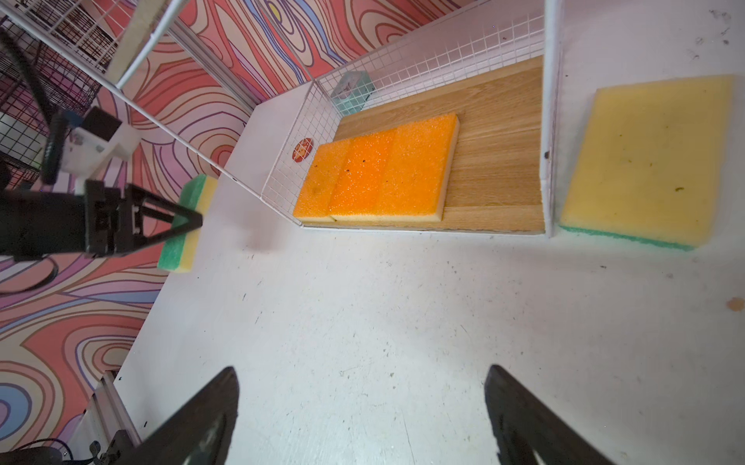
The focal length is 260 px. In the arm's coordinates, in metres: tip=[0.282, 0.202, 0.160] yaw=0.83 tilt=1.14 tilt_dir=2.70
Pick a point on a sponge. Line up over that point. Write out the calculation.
Sponge: pixel (645, 181)
Spot straight below the gripper: (459, 399)
Offset right in the picture ≈ 0.153 m
Offset up in the picture ≈ 0.111 m
Picture right, in the arm's axes = (cos(yaw), sin(yaw)) = (cos(0.83), sin(0.83)) = (0.675, 0.738)
Picture up, in the arm's axes = (-sin(yaw), cos(yaw)) = (-0.738, 0.675)
Move = offset right * picture right + offset up * picture up = 0.153 * (0.675, 0.738) + 0.111 * (-0.738, 0.675) = (0.021, 0.188) m
Goal = tip + move = (0.282, 0.202) + (0.021, 0.188) = (0.303, 0.390) m
Distance to move = sqrt(0.021^2 + 0.188^2) = 0.189 m
Lined up before the move (within 0.02 m)? 0.189 >= 0.02, so no
